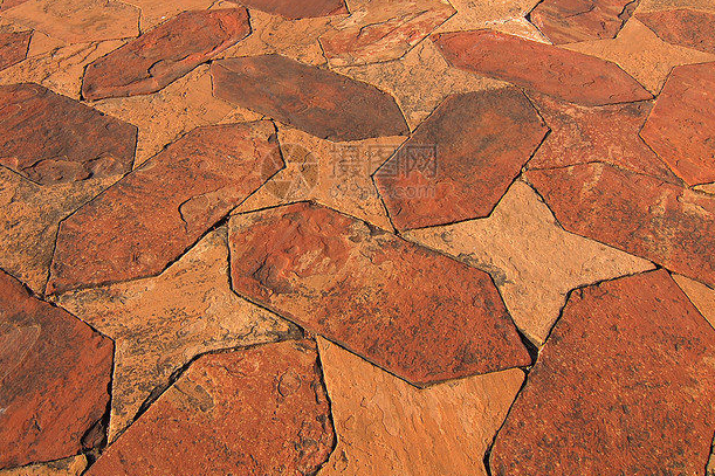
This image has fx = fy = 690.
Q1. Is it point (180, 146) or the weathered stone at (375, 294) that's farther from the camera?
A1. point (180, 146)

Q2. How far does the camera sit from point (595, 187) (cm)?
A2. 102.9

Q3. closer one? point (591, 200) / point (378, 367)
A3. point (378, 367)

Q4. What's the straight distance from point (180, 146) over to the weathered stone at (375, 294) (cm)?
A4. 42.9

